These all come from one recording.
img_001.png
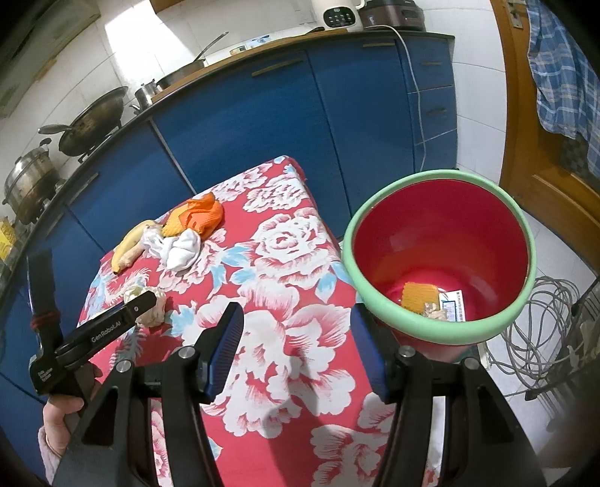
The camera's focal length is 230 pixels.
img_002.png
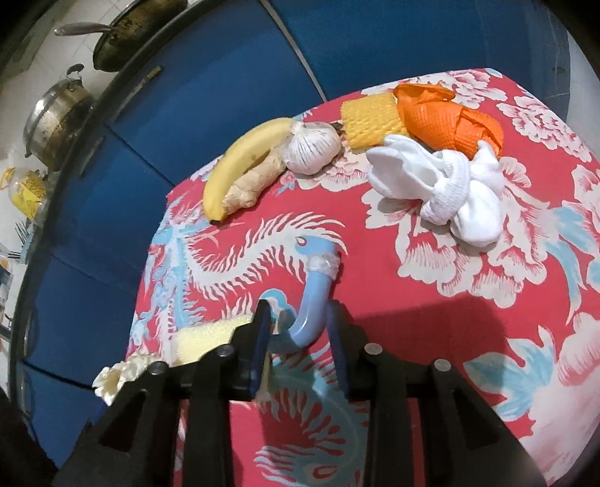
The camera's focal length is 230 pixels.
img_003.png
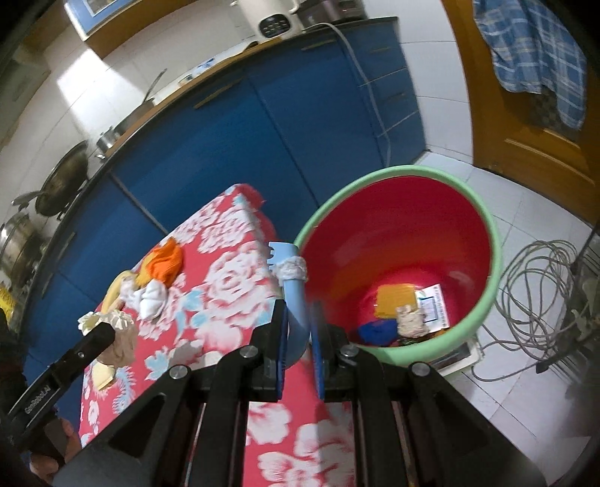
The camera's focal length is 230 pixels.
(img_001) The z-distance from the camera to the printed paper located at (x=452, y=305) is 14.1 inches.
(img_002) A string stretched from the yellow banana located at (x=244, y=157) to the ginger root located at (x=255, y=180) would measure 1.8 inches.
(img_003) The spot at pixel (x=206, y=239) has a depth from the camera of 14.4 inches.
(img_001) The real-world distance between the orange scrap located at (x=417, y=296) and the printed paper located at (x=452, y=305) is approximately 2.9 inches.
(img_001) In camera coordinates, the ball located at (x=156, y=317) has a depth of 8.8 inches.
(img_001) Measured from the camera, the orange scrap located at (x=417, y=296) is 15.8 inches away.
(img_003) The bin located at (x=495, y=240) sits 6.2 inches from the camera.
